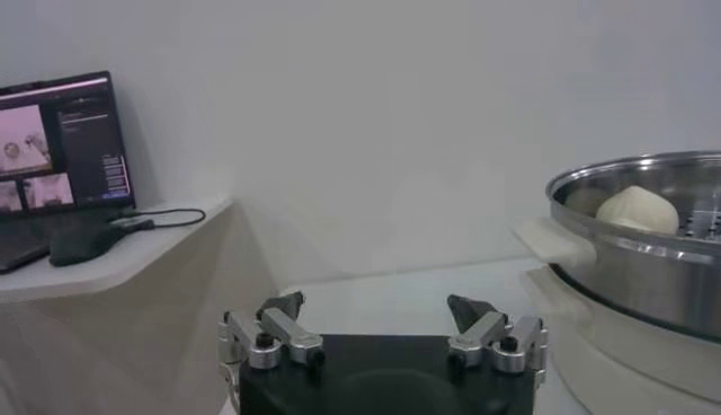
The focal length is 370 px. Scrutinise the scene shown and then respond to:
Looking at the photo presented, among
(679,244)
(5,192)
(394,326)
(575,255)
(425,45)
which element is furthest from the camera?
(5,192)

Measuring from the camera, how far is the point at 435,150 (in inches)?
26.91

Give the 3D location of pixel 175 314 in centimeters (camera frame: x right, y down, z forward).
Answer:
(-41.2, 23.1, 81.0)

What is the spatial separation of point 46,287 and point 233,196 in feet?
1.169

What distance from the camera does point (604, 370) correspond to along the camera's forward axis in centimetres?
34.1

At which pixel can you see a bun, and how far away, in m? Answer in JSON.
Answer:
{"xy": [639, 211], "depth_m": 0.404}

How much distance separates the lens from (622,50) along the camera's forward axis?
62.8cm

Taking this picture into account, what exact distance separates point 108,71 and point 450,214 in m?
0.691

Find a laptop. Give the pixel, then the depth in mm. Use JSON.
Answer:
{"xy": [62, 140], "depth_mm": 673}

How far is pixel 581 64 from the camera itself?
2.087 ft

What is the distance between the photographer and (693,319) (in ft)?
0.854

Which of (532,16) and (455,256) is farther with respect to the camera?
(455,256)

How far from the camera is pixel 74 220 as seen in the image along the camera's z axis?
68.5cm

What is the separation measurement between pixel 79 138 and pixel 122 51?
0.176m

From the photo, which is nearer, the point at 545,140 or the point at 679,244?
the point at 679,244

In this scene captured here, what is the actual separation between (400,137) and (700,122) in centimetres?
52.8

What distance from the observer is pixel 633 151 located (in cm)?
66.9

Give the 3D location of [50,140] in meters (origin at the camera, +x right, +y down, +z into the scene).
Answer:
(-0.574, -0.126, 0.674)

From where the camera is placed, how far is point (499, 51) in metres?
0.637
